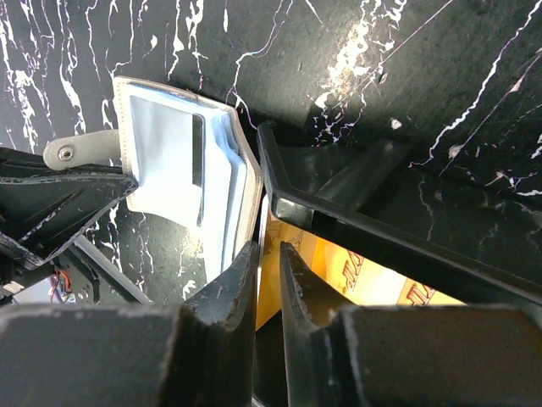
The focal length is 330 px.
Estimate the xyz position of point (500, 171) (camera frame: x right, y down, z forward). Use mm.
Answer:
(91, -14, 132)

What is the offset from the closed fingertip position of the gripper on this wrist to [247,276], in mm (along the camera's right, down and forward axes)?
(-6, 2, -48)

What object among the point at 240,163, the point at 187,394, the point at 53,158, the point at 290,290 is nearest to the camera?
the point at 187,394

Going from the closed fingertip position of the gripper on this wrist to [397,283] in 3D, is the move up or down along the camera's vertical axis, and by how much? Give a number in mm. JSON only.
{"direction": "down", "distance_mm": 20}

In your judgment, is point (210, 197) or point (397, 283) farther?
point (210, 197)

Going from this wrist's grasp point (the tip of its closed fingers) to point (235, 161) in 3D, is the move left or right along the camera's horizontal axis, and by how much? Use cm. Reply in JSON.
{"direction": "left", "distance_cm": 1.8}

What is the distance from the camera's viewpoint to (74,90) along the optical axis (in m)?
0.273

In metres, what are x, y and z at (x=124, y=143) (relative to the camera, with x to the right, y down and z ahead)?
(-0.100, -0.043, 0.222)

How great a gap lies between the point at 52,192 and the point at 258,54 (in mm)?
153

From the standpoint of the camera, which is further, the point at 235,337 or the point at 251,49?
the point at 251,49

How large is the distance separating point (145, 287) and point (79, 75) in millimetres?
210

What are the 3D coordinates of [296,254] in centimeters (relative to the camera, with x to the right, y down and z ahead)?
(0.9, 1.8, 12.6)

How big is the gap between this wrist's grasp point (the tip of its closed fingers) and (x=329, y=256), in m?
0.055

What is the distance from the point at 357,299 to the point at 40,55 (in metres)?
0.321

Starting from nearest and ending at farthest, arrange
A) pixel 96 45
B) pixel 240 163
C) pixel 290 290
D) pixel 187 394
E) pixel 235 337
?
pixel 187 394, pixel 235 337, pixel 290 290, pixel 240 163, pixel 96 45

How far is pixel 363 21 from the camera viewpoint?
0.449 feet

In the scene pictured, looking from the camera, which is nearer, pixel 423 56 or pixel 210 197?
pixel 423 56

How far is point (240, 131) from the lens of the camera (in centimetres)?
18.0

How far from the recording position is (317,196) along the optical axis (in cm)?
10.4

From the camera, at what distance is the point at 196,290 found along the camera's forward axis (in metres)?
0.296

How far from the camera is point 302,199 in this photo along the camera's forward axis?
9.9 cm

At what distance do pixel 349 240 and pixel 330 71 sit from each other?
92mm

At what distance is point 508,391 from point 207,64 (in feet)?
0.645

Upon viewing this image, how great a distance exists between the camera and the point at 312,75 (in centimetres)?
15.8

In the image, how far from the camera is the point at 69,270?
0.431m

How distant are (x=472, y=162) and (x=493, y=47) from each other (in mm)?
43

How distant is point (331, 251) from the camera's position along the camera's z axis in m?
0.189
